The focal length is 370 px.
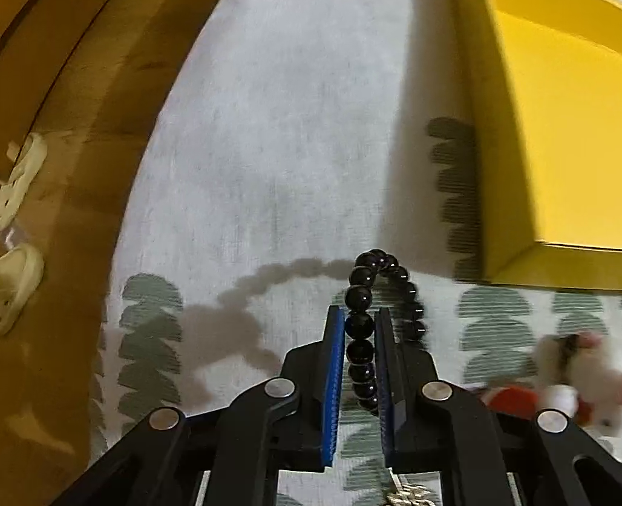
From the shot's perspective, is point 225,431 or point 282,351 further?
point 282,351

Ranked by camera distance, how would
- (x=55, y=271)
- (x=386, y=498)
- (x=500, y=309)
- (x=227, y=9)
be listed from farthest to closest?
(x=55, y=271)
(x=227, y=9)
(x=500, y=309)
(x=386, y=498)

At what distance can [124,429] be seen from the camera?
0.172 metres

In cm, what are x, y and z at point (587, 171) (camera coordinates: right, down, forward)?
(18.0, -5.1, 19.2)

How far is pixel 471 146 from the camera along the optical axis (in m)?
0.197

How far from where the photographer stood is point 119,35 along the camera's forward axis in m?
0.789

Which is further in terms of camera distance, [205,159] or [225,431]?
[205,159]

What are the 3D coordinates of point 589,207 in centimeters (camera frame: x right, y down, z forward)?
(17.2, -2.6, 18.4)

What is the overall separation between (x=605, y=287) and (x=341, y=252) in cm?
15.3

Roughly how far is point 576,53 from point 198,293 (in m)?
0.355

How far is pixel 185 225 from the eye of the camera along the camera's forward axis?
0.661 ft

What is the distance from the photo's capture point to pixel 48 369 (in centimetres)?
58.1

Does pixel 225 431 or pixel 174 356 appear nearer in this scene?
pixel 225 431

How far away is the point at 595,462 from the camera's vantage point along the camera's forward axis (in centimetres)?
4.5

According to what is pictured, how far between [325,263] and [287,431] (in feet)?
0.370

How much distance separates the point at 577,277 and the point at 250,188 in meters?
0.178

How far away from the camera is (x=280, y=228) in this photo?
0.620ft

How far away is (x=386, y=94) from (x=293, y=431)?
19.2cm

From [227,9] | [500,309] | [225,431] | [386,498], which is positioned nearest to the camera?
[225,431]

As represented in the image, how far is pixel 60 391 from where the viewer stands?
573 millimetres

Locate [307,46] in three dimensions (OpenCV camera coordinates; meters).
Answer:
(-0.006, -0.137, 0.223)

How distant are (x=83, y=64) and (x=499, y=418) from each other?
1.084m

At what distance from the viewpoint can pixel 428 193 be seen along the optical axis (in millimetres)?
188
